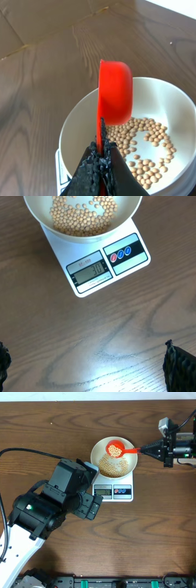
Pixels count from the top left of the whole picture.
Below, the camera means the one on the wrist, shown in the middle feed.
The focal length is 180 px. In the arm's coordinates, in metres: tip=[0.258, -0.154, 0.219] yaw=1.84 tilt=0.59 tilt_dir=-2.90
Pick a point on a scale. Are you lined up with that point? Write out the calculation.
Scale: pixel (100, 269)
Going straight down, the gripper lands at: (85, 329)
Error right in the picture ≈ 0.025 m
Error up in the picture ≈ 0.106 m
Picture right, in the arm's axes = (cos(yaw), sin(yaw)) = (cos(1.84), sin(1.84)) = (-0.266, 0.964)
Picture up, in the arm's axes = (-sin(yaw), cos(yaw)) = (-0.964, -0.266)
Move = error right · picture right + error up · picture up = 0.025 · (-0.266, 0.964) + 0.106 · (-0.964, -0.266) = (-0.109, -0.004) m
Target = tip + move = (0.258, -0.154) + (-0.109, -0.004) = (0.149, -0.158) m
Distance to move = √((-0.109)² + (-0.004)²) = 0.109 m
Lined up (within 0.02 m)? 0.109 ≥ 0.02, so no
